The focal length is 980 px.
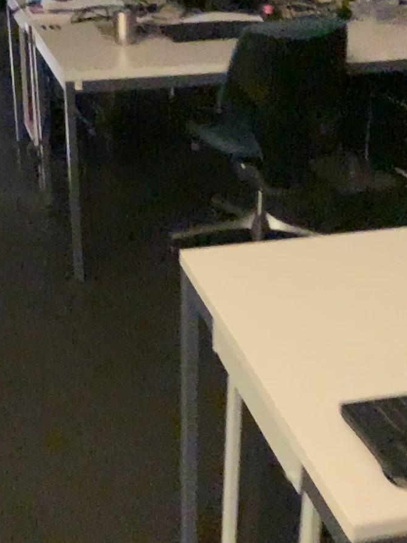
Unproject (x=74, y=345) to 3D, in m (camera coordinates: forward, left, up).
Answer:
(2.97, 0.39, -0.22)

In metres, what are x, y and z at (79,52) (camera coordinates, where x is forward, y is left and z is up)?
(3.38, 0.43, 0.75)

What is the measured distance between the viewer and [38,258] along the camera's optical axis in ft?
11.7

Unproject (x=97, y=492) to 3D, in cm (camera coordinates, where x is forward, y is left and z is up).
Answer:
(232, 25, -52)

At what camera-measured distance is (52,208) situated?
12.9ft

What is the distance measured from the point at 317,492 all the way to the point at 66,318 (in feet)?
6.69

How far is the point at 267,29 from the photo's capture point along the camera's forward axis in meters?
3.21

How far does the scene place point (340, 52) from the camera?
3684mm

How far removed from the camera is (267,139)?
10.6 feet

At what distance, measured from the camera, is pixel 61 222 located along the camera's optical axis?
12.5ft

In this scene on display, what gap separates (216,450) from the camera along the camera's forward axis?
98.3 inches

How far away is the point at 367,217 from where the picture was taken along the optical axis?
3.81 meters

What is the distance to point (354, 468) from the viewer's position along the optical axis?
119cm
